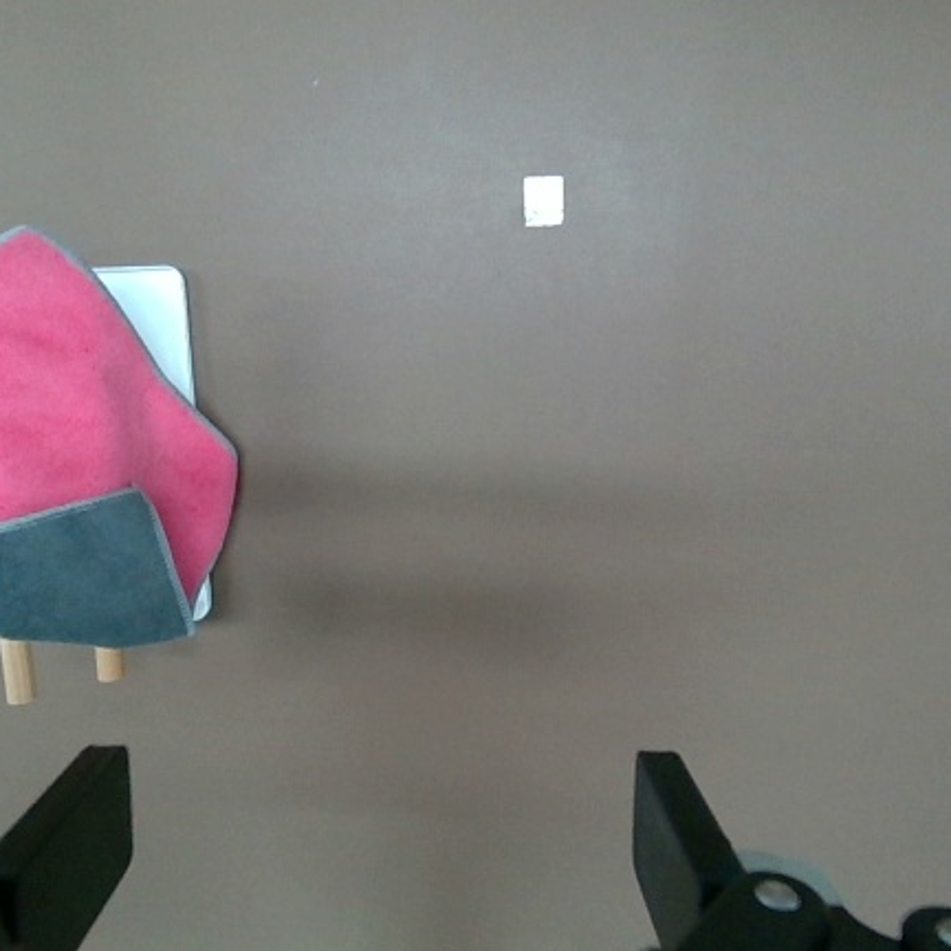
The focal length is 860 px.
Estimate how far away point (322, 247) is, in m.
0.552
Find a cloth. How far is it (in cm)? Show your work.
Pixel: (71, 399)
Edge pixels: (83, 268), (116, 647)
Size in the image = sqrt((116 - 83)**2 + (647 - 268)**2) = 380 px
Real size ~ 21.4 cm
Distance from the camera = focal length * real size / size in the image = 860 * 21.4 / 380 = 48.4 cm
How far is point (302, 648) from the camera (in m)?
0.595
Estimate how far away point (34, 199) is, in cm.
55.2
